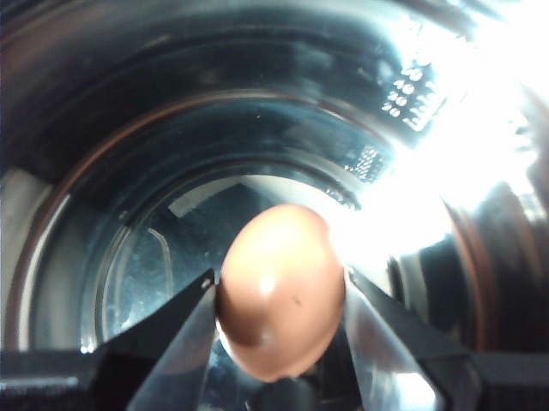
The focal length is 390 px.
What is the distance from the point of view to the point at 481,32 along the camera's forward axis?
0.11 metres

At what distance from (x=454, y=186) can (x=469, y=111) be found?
3.1 centimetres

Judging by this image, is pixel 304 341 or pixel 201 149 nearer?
pixel 304 341

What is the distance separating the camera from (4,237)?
0.14m

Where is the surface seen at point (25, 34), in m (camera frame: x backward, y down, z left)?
(-0.116, -0.051, 0.077)

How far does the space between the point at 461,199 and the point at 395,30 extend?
0.213 ft

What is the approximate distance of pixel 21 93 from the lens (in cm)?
12.7

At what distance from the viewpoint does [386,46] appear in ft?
0.42

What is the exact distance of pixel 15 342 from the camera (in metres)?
0.14

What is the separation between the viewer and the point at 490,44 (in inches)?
4.20

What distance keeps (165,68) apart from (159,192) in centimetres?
6.1

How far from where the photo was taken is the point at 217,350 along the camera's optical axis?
0.552ft

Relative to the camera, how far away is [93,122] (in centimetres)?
15.3

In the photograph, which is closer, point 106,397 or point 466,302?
point 106,397

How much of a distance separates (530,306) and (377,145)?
0.265 ft

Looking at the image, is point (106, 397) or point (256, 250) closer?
point (106, 397)

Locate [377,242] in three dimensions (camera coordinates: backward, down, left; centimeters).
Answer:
(-18.4, 1.8, -4.5)

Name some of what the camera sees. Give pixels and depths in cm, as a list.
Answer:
- brown egg (279,287): 10.9 cm
